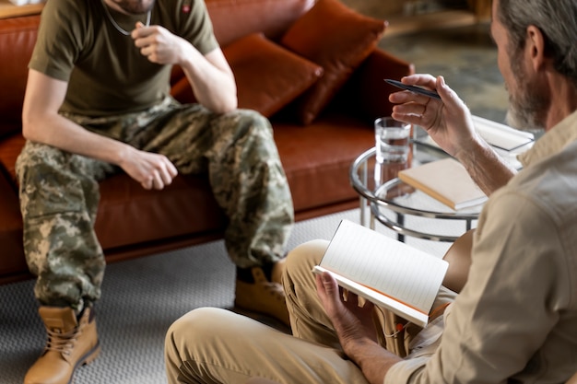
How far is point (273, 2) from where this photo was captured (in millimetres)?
2785

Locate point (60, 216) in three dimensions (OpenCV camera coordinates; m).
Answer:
(-0.59, 0.06, 2.03)

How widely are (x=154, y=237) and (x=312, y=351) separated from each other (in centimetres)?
106

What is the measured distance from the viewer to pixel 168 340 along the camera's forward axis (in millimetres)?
1359

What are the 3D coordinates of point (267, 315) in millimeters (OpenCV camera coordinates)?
(-60, 359, 2264)

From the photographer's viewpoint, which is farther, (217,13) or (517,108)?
(217,13)

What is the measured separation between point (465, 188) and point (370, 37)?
828 millimetres

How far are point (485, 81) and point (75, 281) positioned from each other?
117 inches

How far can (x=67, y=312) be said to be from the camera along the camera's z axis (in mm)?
2027

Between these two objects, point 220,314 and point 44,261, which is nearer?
point 220,314

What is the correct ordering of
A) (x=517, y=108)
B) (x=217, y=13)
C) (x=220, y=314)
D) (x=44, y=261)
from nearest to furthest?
1. (x=517, y=108)
2. (x=220, y=314)
3. (x=44, y=261)
4. (x=217, y=13)

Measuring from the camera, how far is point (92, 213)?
211 centimetres

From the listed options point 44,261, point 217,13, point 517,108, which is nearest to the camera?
point 517,108

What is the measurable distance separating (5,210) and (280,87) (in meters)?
0.95

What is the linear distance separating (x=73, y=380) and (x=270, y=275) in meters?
0.61

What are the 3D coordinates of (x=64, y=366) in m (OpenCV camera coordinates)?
(-0.57, 0.45, 2.00)

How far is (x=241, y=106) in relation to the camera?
101 inches

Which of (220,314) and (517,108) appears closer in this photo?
(517,108)

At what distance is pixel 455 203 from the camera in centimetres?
191

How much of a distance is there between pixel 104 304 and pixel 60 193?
0.46 meters

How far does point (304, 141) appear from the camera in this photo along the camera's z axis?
2.47 meters

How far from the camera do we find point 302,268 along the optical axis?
1538 mm

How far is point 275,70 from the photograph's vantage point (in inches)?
102
